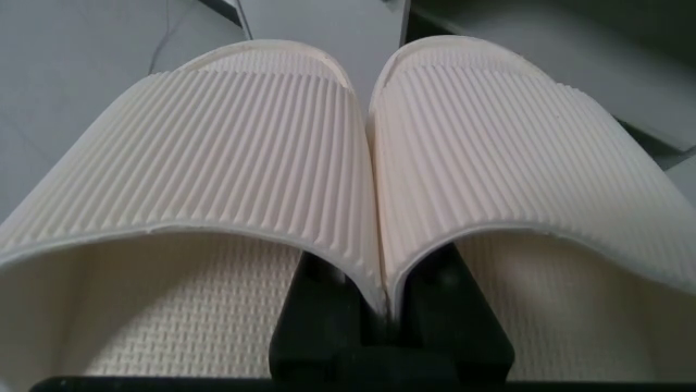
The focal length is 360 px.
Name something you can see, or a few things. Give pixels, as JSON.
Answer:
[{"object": "white slippers", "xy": [250, 142]}]

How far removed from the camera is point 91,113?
1098 millimetres
